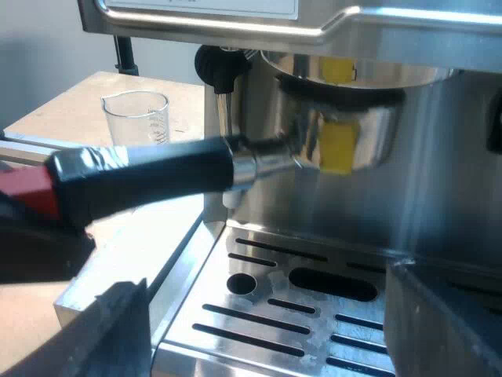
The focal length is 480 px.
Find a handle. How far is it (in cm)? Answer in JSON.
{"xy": [100, 182], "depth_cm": 18.3}
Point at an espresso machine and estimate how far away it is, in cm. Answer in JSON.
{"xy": [347, 257], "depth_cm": 32.7}
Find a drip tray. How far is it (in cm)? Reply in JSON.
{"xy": [276, 305], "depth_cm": 29.3}
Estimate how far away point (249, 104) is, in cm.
30.1
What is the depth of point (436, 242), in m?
0.317
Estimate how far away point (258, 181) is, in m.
0.330
